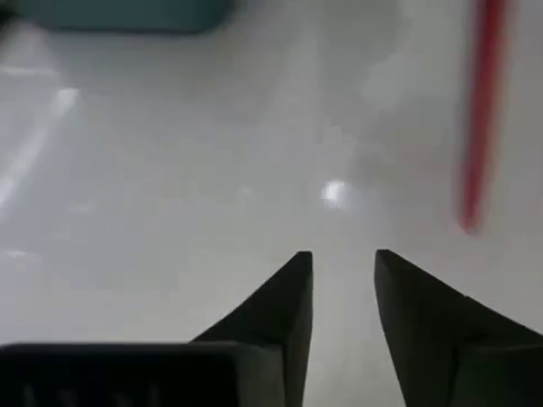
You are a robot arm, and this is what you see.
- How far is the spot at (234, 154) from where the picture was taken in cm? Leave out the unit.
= 28.4
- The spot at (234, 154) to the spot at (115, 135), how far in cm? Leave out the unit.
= 10.9
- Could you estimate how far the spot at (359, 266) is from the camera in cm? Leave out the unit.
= 22.3
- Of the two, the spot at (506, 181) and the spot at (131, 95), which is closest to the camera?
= spot at (506, 181)
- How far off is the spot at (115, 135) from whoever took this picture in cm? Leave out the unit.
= 31.8
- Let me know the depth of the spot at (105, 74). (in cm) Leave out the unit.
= 35.9
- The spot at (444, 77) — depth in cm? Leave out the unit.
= 27.6
